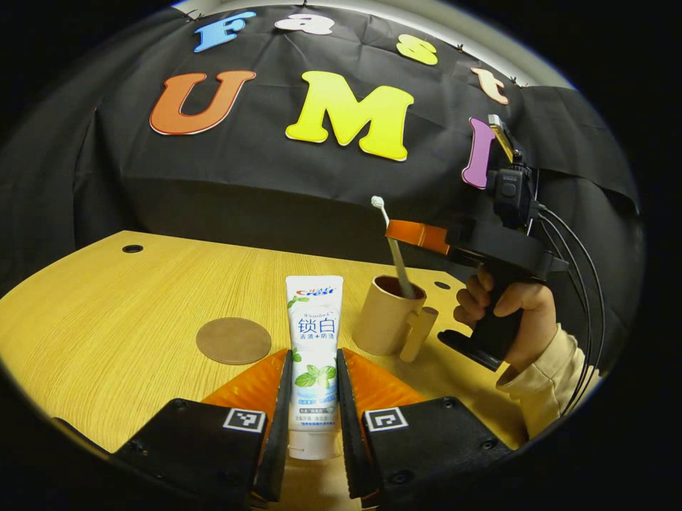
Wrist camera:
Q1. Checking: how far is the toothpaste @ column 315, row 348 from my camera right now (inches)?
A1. 4.9 inches or so.

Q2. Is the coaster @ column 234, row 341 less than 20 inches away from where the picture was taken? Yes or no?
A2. Yes

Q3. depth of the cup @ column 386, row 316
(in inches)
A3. Somewhere near 9.3 inches.

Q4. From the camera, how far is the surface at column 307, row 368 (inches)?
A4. It's about 4.5 inches away.

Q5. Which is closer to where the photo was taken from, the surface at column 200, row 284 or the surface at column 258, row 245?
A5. Should be the surface at column 200, row 284.

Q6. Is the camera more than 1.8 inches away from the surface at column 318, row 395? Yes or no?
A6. Yes

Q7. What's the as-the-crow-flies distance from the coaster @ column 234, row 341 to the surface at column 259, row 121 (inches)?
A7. Straight line: 21.9 inches.

